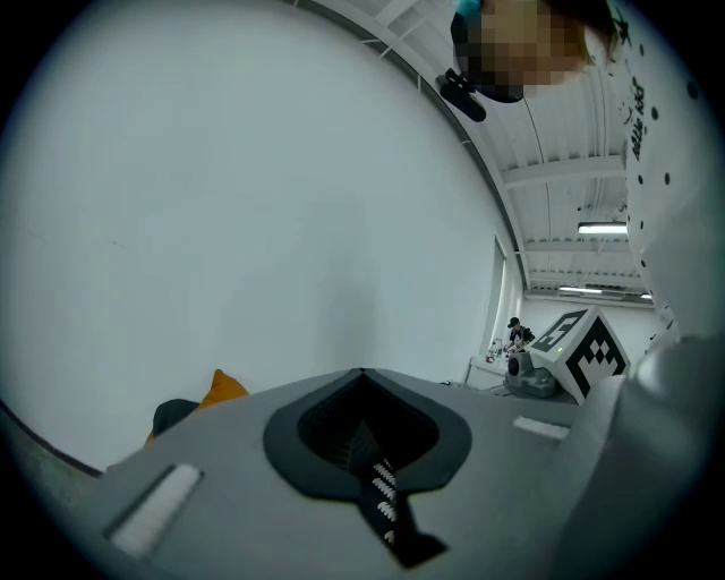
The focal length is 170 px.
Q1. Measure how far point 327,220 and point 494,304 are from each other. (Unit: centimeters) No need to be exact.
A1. 291

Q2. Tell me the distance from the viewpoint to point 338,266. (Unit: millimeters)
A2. 557

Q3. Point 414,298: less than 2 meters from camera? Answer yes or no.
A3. Yes.

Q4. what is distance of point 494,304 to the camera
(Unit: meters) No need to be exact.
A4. 2.34

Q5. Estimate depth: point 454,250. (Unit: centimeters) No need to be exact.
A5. 104

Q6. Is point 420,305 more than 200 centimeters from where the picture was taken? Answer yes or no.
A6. No.

